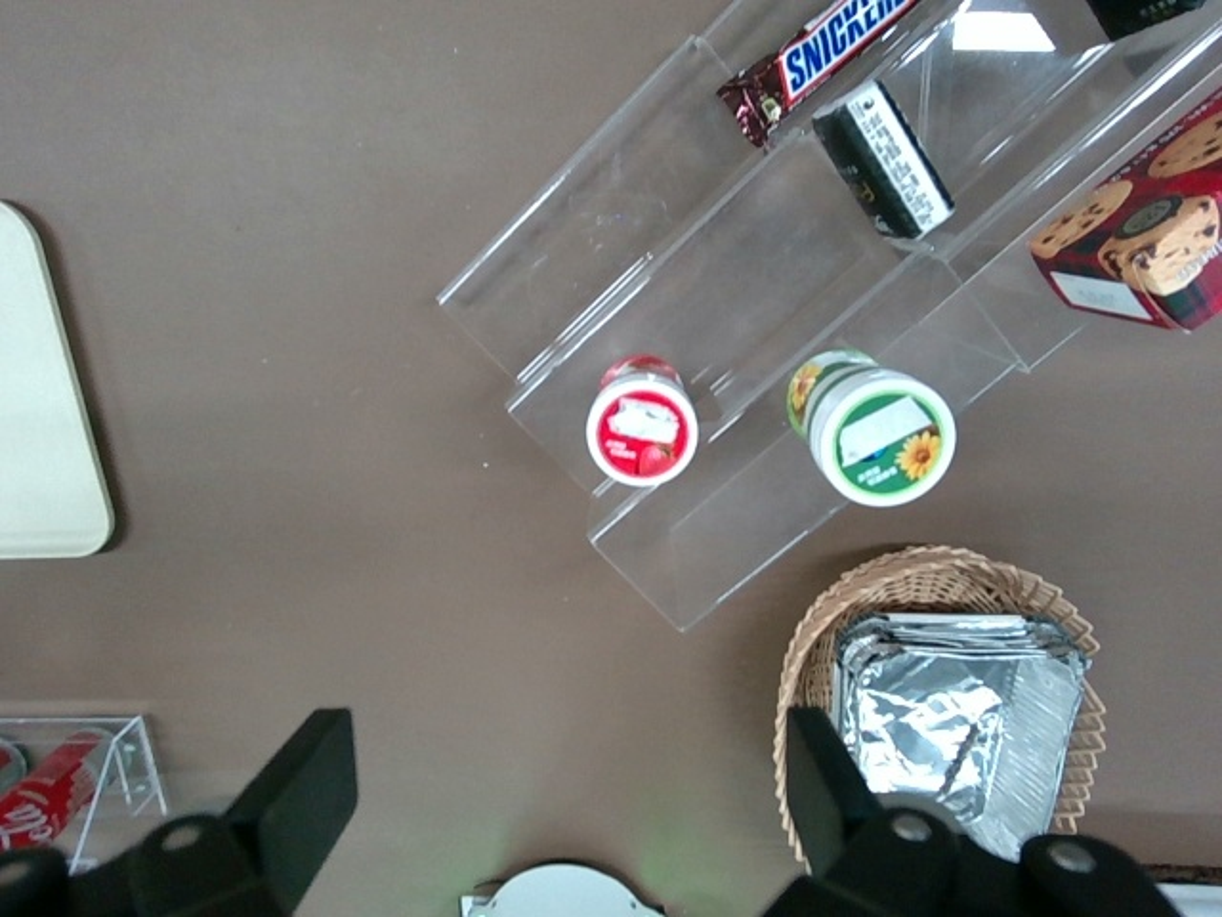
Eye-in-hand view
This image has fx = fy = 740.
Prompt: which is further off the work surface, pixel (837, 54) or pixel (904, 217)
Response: pixel (904, 217)

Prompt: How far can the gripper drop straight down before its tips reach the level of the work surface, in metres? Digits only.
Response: 0.391

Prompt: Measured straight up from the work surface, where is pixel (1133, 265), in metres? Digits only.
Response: 0.231

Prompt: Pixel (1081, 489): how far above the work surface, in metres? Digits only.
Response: 0.000

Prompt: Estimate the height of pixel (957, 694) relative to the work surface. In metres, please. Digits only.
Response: 0.062

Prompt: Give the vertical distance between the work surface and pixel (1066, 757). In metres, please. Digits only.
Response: 0.054

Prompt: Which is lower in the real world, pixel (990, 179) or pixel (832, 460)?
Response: pixel (990, 179)

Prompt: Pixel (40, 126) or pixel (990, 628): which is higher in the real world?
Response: pixel (990, 628)

